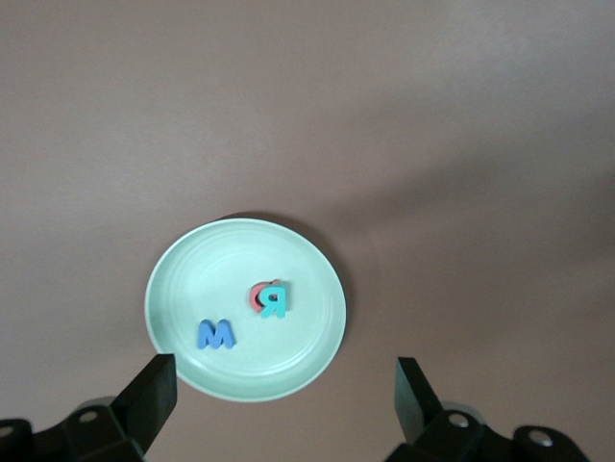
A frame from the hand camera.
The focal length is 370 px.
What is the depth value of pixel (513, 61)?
339 millimetres
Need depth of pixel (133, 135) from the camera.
351 millimetres
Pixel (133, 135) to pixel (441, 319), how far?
365 millimetres
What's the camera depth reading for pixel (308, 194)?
367 millimetres
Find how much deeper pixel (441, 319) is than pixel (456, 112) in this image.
53 millimetres
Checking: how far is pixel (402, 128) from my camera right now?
352 millimetres
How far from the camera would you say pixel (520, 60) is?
339 millimetres
